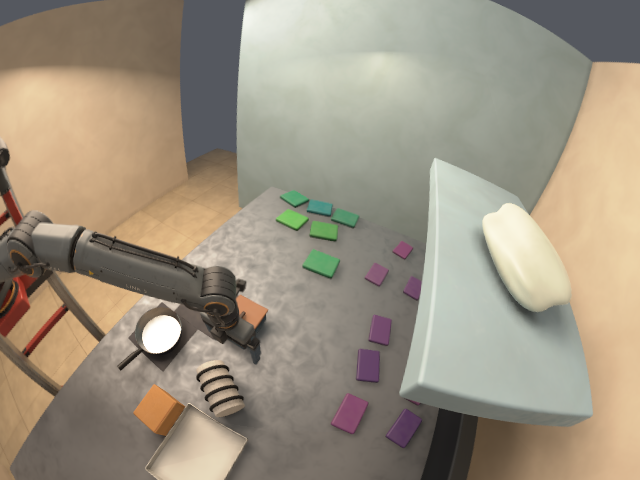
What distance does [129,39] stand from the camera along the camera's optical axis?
125.3 cm

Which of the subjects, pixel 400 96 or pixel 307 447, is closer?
pixel 307 447

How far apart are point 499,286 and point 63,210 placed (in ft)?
10.09

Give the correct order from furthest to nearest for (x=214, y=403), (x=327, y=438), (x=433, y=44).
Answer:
1. (x=433, y=44)
2. (x=327, y=438)
3. (x=214, y=403)

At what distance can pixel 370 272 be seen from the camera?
114.1 centimetres

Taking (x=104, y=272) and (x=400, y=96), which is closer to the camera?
(x=104, y=272)

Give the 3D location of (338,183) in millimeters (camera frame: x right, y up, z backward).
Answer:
(158, 483, -2045)

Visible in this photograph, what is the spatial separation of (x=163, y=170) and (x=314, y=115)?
81.92 inches

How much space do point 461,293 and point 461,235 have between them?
0.23 m

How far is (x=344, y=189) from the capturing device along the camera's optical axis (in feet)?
6.75

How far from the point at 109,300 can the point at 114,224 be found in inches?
42.03

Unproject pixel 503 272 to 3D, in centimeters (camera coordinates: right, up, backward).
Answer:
(43.0, -7.6, -45.6)

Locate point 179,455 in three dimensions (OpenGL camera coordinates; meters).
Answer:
(-0.429, -0.657, -0.446)

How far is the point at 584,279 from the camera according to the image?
27.49 inches

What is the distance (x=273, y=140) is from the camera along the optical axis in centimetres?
204.2

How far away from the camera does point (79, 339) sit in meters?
1.15

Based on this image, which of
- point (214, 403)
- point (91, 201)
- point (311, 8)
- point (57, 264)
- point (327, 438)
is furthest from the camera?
point (91, 201)

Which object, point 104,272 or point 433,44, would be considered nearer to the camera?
point 104,272

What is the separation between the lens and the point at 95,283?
1.57m

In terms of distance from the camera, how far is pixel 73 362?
3.285 ft

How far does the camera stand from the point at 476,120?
4.232 feet

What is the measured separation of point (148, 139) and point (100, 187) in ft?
2.55

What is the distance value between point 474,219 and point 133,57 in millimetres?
3029
